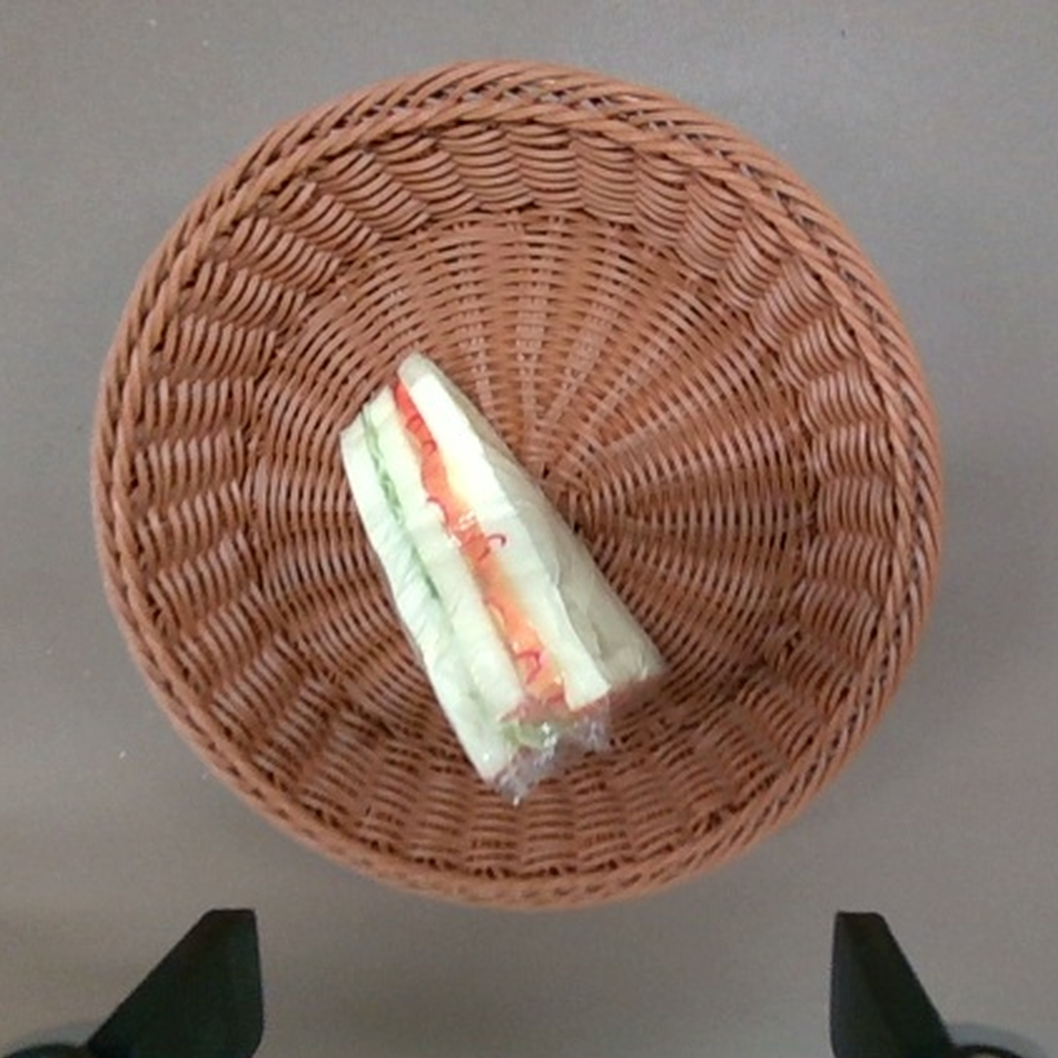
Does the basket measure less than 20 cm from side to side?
No
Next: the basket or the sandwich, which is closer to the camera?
Pretty sure it's the sandwich.
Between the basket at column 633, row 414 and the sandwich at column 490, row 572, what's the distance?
Straight line: 9.9 cm.
